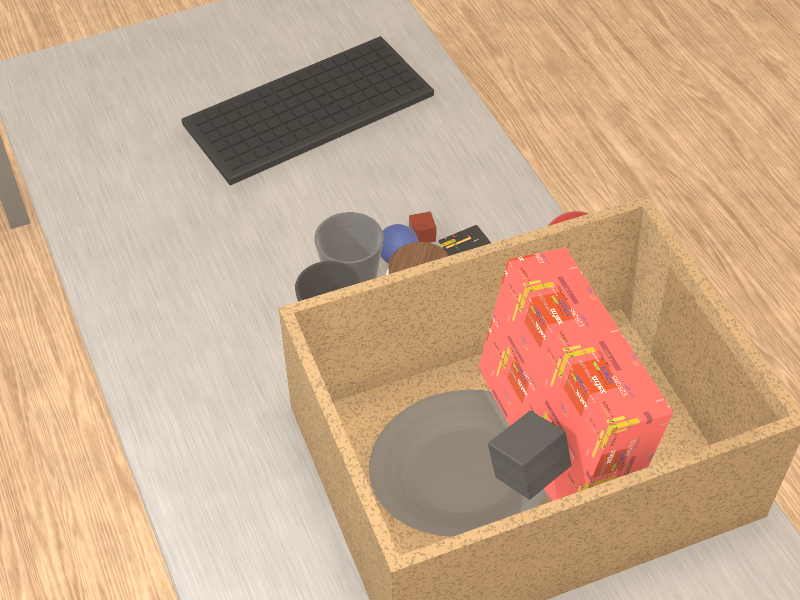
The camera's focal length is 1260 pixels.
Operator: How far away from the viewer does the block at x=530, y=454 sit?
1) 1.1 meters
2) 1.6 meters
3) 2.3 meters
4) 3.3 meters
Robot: 1) 1.1 meters
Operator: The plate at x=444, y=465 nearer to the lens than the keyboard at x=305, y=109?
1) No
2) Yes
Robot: 2) Yes
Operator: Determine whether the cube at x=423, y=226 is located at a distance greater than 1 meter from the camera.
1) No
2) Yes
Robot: 2) Yes
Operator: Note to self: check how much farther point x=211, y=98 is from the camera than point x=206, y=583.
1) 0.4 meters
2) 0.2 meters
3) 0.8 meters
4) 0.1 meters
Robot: 1) 0.4 meters
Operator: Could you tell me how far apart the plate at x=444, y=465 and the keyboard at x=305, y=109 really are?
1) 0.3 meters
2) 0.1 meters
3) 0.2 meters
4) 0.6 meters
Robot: 4) 0.6 meters
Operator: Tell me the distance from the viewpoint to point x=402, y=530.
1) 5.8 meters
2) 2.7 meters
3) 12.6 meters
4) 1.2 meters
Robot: 4) 1.2 meters
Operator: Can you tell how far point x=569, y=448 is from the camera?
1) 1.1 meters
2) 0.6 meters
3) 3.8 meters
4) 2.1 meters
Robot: 1) 1.1 meters
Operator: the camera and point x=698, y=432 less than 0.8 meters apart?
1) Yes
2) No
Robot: 2) No
